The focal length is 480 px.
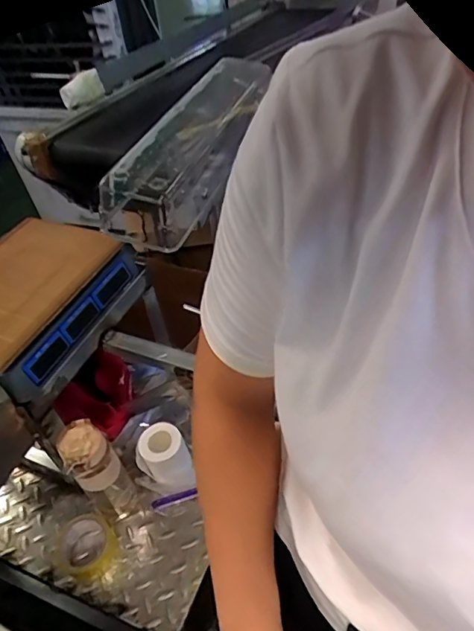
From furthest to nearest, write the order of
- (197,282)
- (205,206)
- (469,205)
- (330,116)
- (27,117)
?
1. (27,117)
2. (197,282)
3. (205,206)
4. (330,116)
5. (469,205)

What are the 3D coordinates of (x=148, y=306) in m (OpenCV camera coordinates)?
(-0.178, -0.017, 0.973)

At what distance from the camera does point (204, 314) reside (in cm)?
35.9

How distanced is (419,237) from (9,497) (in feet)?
3.07

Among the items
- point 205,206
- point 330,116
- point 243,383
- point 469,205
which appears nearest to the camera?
point 469,205

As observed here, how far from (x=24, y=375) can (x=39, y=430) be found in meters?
0.10

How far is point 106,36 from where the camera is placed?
1760 millimetres

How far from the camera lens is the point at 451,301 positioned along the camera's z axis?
0.21 metres

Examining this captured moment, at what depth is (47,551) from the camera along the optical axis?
837mm

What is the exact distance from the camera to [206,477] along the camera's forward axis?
399 millimetres

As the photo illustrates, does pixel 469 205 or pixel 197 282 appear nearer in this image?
pixel 469 205

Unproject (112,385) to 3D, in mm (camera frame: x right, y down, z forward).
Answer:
(-264, 147, 1021)

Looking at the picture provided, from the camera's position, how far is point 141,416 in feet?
3.23

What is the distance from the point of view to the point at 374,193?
217mm

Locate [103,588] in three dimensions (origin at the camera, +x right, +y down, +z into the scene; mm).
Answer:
(-216, 445, 785)

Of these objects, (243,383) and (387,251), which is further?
(243,383)

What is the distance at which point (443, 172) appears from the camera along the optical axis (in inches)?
7.71

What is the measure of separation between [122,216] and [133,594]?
24.97 inches

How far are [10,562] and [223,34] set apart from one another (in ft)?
6.22

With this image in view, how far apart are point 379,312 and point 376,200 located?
2.02 inches

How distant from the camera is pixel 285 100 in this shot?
22.7cm

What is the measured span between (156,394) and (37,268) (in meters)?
0.35

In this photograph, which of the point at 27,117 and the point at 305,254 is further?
the point at 27,117
